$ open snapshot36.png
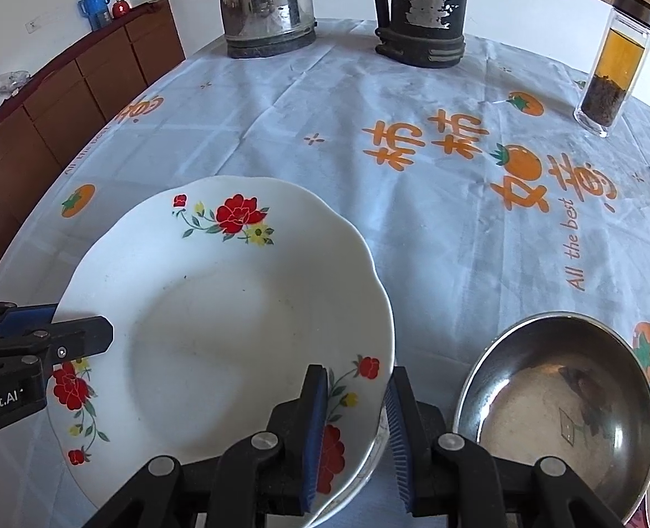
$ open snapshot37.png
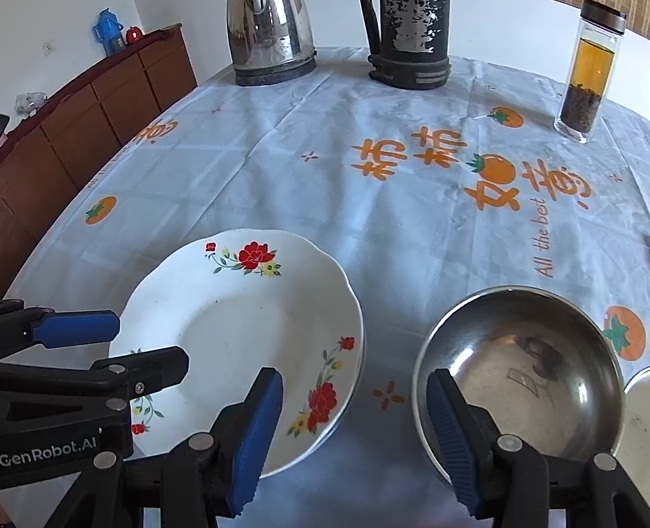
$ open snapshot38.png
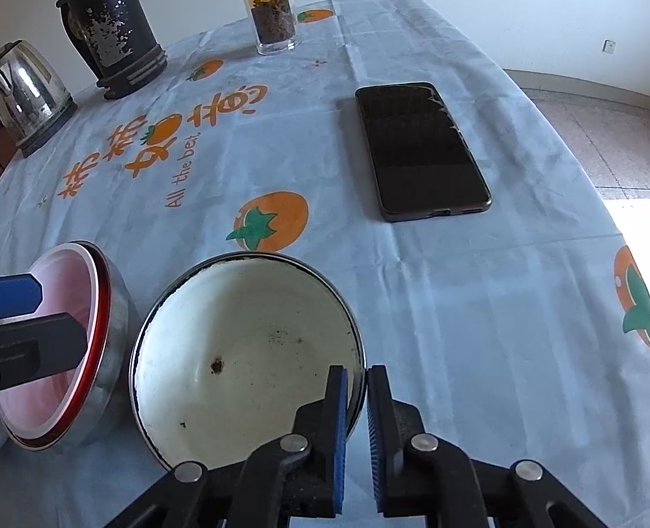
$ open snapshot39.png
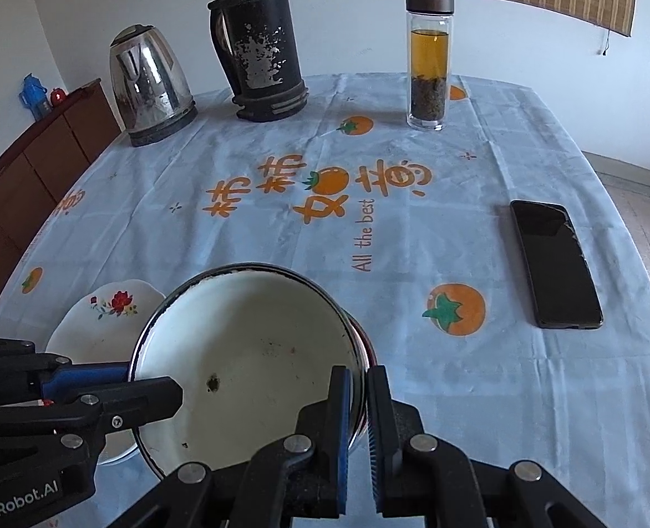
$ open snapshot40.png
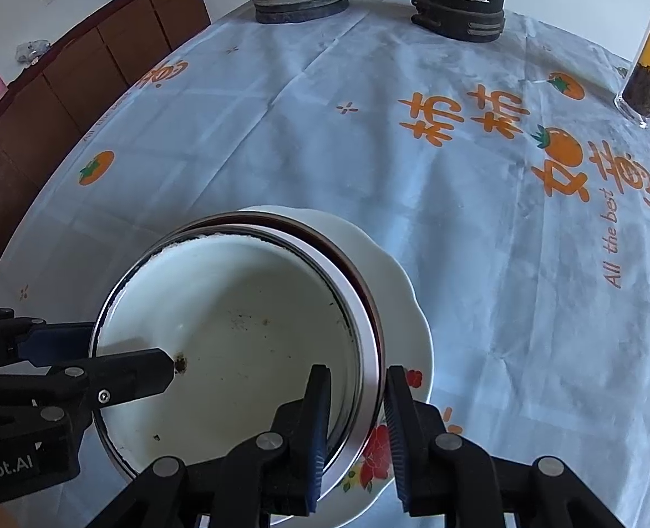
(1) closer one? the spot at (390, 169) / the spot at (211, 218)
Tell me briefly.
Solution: the spot at (211, 218)
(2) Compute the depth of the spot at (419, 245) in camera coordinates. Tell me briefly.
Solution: Approximately 0.223 metres.
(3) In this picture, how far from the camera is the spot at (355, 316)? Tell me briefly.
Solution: Maybe 0.114 metres.
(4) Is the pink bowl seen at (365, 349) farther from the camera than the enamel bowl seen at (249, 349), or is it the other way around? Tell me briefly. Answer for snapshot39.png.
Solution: I think the enamel bowl.
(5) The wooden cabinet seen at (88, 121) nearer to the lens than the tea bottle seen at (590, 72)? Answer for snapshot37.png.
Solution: No.
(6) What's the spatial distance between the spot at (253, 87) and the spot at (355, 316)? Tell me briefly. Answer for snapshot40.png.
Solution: Close to 0.331 metres.
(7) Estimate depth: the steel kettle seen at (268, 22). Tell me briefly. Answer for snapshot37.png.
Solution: Looks like 0.480 metres.
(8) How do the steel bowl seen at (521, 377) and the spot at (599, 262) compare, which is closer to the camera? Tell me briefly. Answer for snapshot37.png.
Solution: Going with the steel bowl seen at (521, 377).
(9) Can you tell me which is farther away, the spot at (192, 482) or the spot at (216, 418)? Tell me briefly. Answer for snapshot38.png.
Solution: The spot at (216, 418), by depth.
